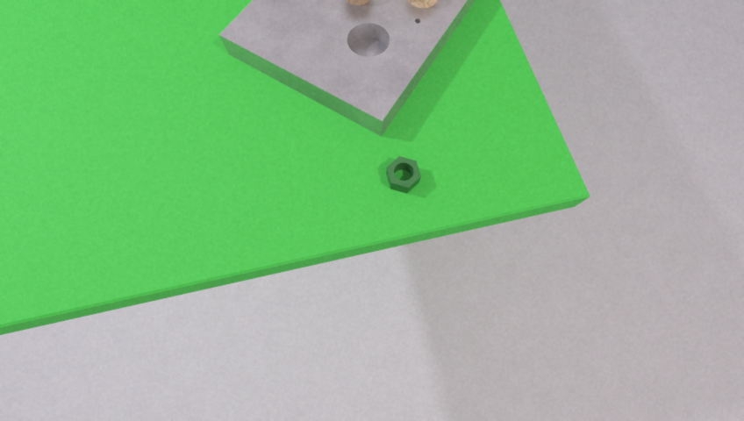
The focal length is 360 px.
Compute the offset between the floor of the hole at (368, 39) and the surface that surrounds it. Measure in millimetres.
17
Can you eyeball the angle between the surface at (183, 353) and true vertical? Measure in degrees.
90
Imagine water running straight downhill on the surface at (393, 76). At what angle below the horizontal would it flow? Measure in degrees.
0
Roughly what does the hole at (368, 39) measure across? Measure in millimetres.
39
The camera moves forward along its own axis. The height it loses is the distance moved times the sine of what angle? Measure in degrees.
71
